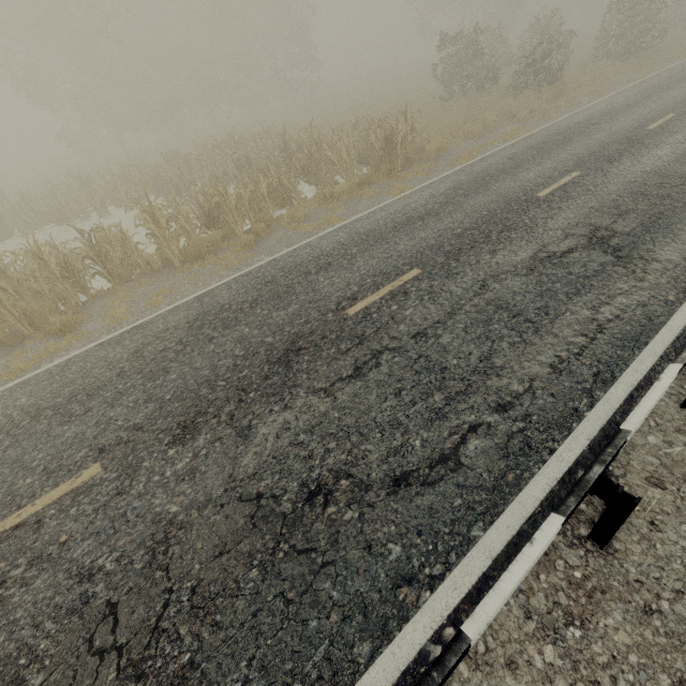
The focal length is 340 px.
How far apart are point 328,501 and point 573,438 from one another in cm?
265

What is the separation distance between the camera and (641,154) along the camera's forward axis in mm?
8875

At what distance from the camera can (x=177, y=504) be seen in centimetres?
376

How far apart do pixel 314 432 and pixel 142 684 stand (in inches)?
98.1

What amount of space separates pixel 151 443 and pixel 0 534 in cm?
172

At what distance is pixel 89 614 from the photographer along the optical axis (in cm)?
310

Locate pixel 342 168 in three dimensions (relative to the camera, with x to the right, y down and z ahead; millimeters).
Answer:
(-21, -6784, 13359)

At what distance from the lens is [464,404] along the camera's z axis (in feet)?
13.5

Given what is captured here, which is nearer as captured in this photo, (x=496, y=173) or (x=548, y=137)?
(x=496, y=173)

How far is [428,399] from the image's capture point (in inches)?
168

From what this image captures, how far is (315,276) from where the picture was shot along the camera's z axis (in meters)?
7.20

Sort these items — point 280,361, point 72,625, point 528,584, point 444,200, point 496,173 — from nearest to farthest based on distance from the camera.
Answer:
point 528,584 < point 72,625 < point 280,361 < point 444,200 < point 496,173

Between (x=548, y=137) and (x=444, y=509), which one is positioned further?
(x=548, y=137)

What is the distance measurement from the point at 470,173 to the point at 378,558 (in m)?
10.9

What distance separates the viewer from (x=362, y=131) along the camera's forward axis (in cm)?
1448

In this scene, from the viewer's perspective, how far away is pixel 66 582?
3.34 metres

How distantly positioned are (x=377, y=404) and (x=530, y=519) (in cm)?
193

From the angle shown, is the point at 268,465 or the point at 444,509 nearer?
the point at 444,509

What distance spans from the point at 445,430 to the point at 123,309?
803cm

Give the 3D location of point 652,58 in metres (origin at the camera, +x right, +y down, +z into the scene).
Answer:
(18.36, -16.89, 20.36)

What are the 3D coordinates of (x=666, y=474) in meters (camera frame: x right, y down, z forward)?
(3.14, 1.27, 3.33)

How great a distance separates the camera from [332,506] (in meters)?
3.47

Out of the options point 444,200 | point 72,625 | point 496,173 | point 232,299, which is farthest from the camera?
point 496,173
